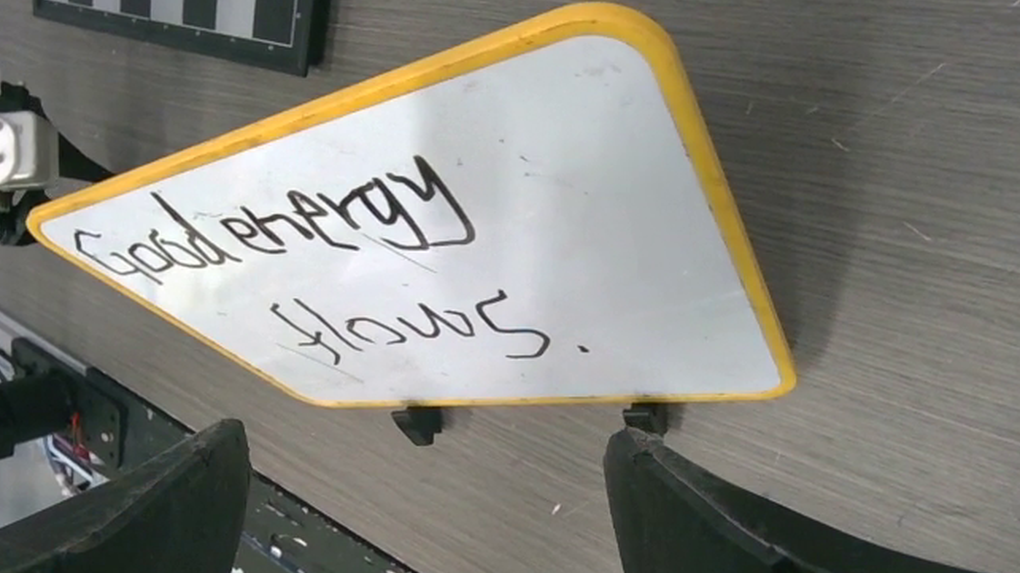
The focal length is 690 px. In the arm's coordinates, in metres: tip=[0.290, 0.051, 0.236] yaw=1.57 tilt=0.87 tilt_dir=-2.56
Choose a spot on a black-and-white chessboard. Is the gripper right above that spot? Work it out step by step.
Black-and-white chessboard: pixel (239, 15)
Going straight down, the gripper lands at: (642, 342)
Gap right in the picture ≈ -0.280 m
Gap up in the picture ≈ 0.181 m
Picture right, in the arm's axes = (cos(yaw), sin(yaw)) = (cos(1.57), sin(1.57)) = (0.001, 1.000)
Picture up, in the arm's axes = (-sin(yaw), cos(yaw)) = (-1.000, 0.001)
Move = gap right × picture right + gap up × picture up = -0.280 × (0.001, 1.000) + 0.181 × (-1.000, 0.001) = (-0.181, -0.280) m
Goal = tip + move = (0.290, 0.051) + (-0.181, -0.280) = (0.109, -0.229) m
Distance to move = √((-0.181)² + (-0.280)²) = 0.333 m
Lined up (within 0.02 m)? 0.333 ≥ 0.02, so no
